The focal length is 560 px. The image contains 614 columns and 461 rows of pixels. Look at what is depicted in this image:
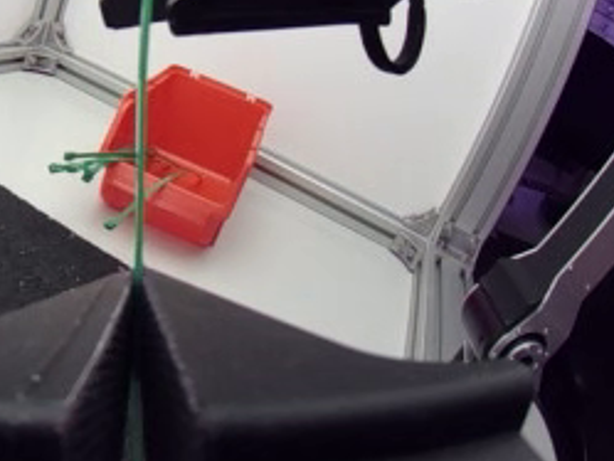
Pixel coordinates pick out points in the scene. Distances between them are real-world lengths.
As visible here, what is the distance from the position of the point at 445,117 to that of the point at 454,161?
0.213 ft

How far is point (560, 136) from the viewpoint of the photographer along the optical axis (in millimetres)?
1779

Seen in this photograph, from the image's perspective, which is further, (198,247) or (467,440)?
(198,247)

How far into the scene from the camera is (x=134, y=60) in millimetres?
824

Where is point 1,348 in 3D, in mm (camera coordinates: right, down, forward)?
(-31, 14, 52)

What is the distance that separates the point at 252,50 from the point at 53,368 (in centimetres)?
78.7

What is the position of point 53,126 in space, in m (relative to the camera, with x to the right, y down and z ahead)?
(-0.331, -0.133, 0.669)

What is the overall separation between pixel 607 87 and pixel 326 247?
1.464 metres

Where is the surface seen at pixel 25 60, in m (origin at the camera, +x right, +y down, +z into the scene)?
(-0.444, -0.270, 0.781)

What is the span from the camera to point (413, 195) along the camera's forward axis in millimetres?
820

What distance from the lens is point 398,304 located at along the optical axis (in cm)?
68.5

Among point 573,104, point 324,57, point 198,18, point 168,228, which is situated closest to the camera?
point 198,18

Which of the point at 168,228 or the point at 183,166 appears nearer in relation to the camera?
the point at 168,228

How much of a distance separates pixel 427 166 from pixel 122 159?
45.3cm

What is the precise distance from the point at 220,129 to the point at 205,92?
52mm

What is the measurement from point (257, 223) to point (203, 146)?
12.6 cm

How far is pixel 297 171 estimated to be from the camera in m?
0.812

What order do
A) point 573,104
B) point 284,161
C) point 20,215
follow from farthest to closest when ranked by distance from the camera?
point 573,104, point 284,161, point 20,215

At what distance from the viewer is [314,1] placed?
7.10 inches

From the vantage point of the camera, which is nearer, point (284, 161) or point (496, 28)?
point (496, 28)

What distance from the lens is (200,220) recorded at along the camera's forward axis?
1.758 feet

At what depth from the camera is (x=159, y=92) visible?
0.631 meters

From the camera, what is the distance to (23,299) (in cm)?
38.3
